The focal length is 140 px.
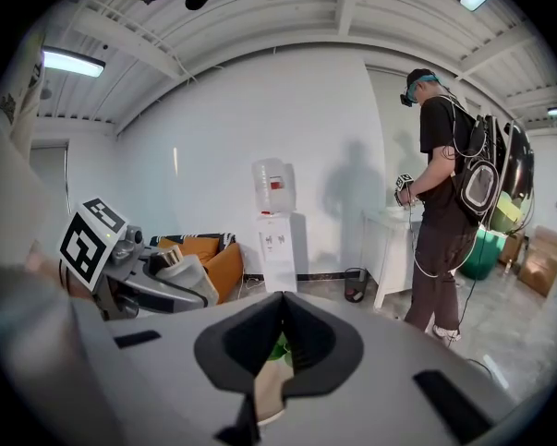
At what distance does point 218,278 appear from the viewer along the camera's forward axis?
1.22m

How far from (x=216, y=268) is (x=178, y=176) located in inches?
52.74

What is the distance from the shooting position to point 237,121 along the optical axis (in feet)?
4.29

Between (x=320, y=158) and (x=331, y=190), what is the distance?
1.104 feet

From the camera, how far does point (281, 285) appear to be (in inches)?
52.54

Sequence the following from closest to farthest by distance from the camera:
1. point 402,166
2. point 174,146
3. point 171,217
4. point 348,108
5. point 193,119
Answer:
point 348,108
point 402,166
point 193,119
point 174,146
point 171,217

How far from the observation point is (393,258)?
895 millimetres

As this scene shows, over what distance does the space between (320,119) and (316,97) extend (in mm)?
259

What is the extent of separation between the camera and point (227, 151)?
1.41 metres

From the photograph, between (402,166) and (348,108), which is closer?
(348,108)

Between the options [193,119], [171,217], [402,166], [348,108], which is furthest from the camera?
[171,217]

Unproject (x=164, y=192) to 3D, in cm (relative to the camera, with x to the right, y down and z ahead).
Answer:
(-165.7, -44.5, 170.3)

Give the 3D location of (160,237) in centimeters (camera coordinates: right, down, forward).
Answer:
(-186.9, 23.0, 183.4)

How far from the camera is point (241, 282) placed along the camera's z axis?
169.6 centimetres

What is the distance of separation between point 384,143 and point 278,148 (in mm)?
1169

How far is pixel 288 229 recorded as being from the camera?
1.17 m

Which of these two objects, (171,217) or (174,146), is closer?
(174,146)

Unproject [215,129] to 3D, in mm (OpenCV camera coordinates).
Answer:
(-729, -1076, 1368)

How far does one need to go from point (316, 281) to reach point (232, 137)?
1937 mm

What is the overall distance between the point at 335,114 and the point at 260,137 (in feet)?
2.60

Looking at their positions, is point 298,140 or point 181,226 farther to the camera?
point 181,226

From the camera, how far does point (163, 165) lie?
1607 mm

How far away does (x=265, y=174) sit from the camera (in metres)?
1.13
